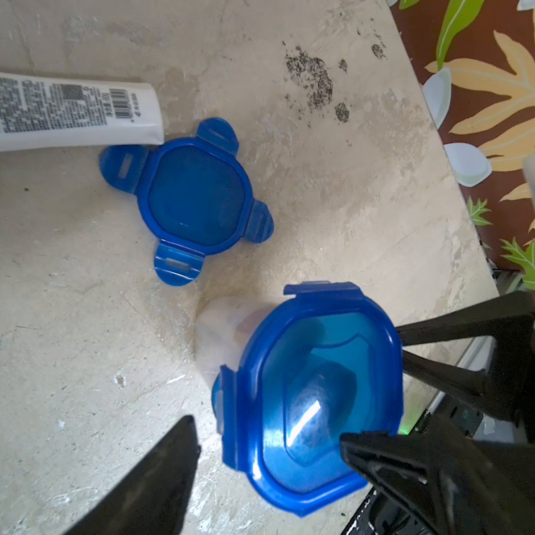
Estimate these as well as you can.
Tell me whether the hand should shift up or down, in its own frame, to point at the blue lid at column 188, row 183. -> Up.
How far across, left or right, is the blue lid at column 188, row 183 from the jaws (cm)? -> Left: 9.6 cm.
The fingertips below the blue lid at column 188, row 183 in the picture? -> Yes.
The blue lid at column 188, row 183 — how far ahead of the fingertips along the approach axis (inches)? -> ~6.8 in.
